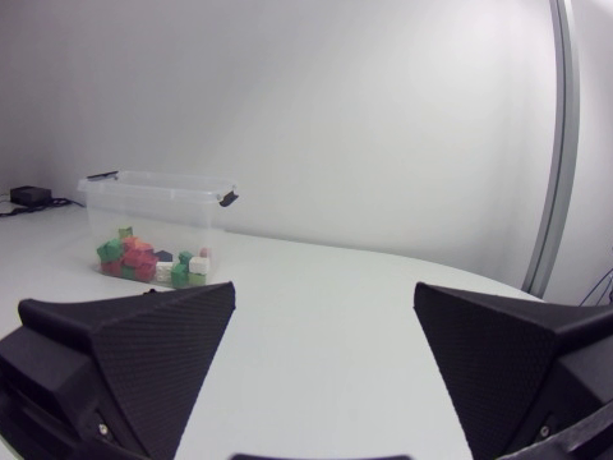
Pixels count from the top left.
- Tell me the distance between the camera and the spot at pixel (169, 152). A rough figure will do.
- 80 cm
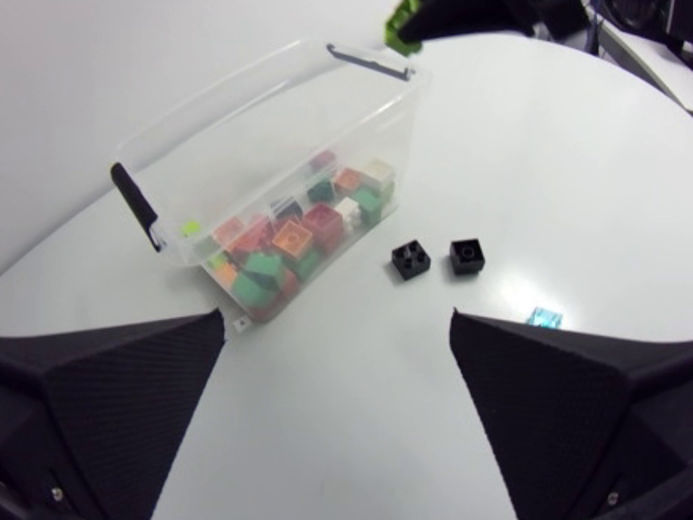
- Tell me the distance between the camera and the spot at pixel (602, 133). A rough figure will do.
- 50 cm
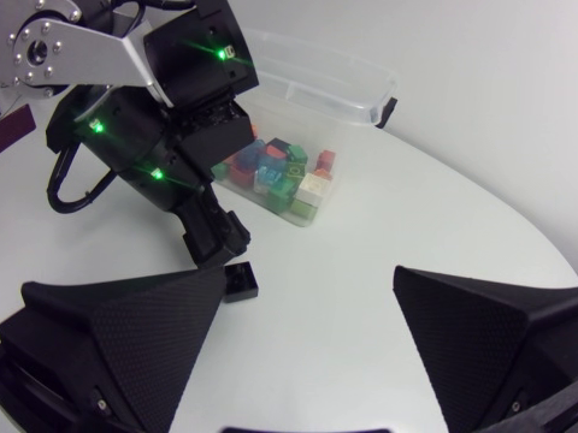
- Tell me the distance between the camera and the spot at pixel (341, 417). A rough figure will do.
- 19 cm
